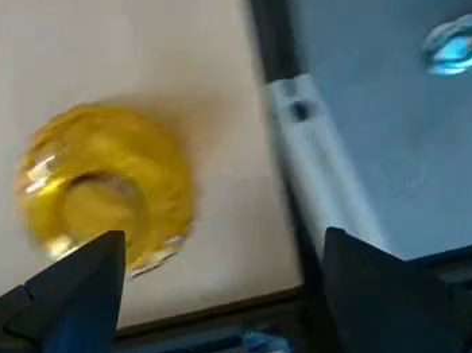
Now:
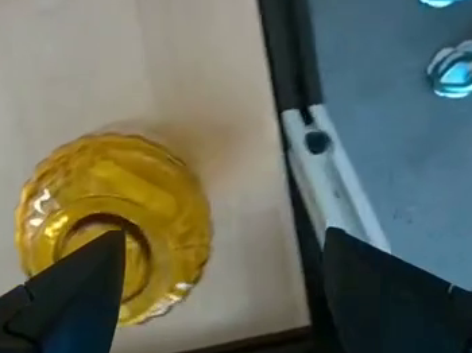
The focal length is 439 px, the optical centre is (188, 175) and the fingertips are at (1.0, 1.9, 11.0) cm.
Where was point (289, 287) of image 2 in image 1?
[280, 251]
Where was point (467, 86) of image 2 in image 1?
[464, 62]
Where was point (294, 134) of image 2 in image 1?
[278, 104]
